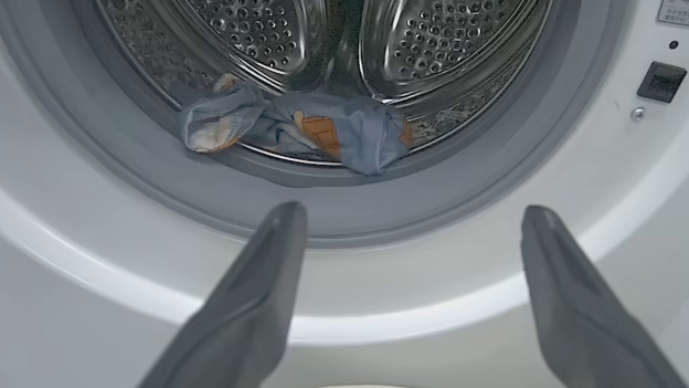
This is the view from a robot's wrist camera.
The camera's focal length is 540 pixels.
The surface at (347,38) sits 59 centimetres from the camera.
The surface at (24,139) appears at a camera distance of 34 centimetres.
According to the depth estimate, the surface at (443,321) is 40 centimetres from the camera.
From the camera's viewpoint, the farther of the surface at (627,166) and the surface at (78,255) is the surface at (78,255).
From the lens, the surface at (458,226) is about 37 centimetres away.
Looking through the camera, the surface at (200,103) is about 40 centimetres away.
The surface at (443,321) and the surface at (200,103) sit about 24 centimetres from each other.
